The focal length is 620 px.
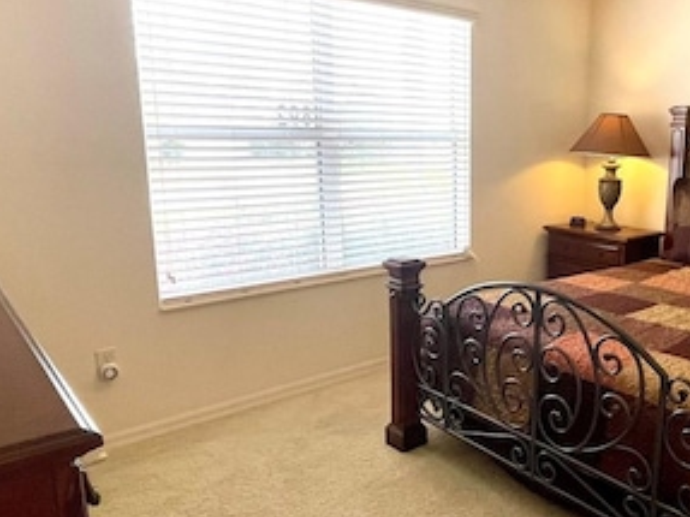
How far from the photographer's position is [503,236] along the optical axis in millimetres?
3858

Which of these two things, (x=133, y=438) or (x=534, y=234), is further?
(x=534, y=234)

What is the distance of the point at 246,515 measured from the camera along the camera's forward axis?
7.54ft

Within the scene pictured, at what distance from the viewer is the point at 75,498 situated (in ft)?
2.90

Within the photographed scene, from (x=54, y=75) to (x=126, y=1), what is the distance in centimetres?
39

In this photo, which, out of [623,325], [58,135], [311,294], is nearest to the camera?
[623,325]

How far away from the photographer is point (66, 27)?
8.43 ft

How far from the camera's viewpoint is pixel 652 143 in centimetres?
367

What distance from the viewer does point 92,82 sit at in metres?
2.64

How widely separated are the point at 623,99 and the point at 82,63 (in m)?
3.06

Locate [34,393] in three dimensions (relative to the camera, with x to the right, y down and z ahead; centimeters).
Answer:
(-41, 19, 100)

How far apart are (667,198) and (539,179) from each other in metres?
0.84

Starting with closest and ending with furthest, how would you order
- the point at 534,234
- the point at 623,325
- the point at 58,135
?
the point at 623,325, the point at 58,135, the point at 534,234

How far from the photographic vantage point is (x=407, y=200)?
11.4ft

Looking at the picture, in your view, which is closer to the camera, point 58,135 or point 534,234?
point 58,135

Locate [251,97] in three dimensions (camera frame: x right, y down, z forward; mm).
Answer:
(-368, -725, 2944)

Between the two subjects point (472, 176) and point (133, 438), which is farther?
point (472, 176)

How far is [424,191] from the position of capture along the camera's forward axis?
3.54m

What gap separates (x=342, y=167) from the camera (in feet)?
10.7

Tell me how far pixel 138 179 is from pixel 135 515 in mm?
1275

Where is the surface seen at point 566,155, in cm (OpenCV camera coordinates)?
(155, -72, 403)

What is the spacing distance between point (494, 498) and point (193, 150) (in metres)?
1.89

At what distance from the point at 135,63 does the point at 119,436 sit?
5.00 ft
